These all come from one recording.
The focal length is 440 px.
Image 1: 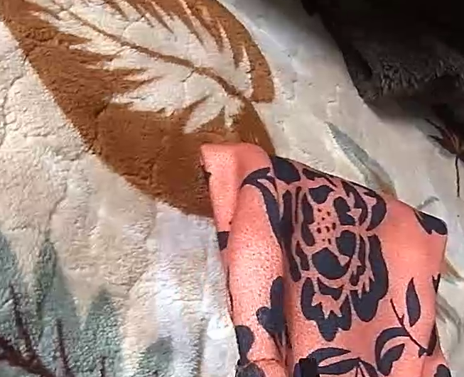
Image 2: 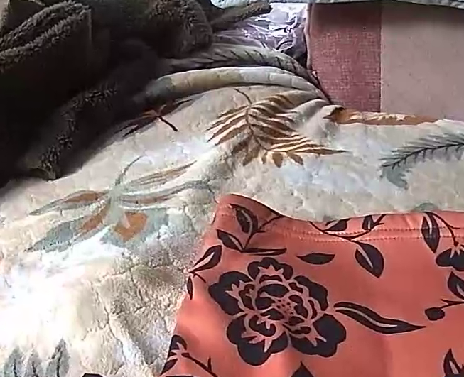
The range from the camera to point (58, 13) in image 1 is 0.14 m.
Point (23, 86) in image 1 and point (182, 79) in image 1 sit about 0.07 m from each other.
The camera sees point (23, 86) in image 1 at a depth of 0.12 m.
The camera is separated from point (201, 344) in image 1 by 0.14 m.
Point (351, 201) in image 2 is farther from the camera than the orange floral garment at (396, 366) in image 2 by 0.17 m.
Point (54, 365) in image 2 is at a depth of 0.23 m.
